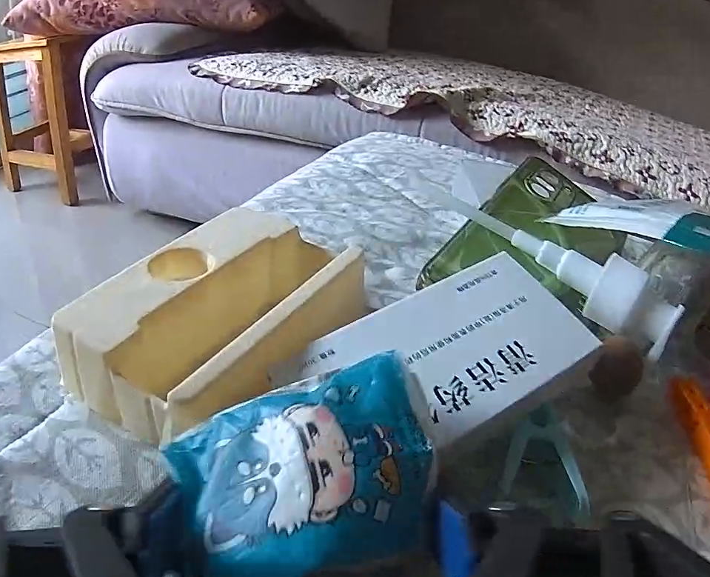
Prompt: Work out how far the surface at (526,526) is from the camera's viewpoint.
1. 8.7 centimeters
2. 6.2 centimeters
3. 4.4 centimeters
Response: 1

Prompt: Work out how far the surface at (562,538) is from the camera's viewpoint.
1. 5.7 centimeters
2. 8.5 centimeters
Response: 2

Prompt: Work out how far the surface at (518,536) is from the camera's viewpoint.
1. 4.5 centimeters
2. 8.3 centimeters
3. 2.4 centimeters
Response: 2

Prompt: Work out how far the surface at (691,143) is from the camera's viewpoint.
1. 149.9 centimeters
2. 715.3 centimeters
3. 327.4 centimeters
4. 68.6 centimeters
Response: 4

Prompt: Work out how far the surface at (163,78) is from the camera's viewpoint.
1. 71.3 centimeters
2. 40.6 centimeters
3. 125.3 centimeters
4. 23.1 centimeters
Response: 1

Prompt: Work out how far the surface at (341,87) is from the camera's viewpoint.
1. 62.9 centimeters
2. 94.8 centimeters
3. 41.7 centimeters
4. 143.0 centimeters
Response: 1

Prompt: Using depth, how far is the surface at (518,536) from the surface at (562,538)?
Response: 0.9 centimeters

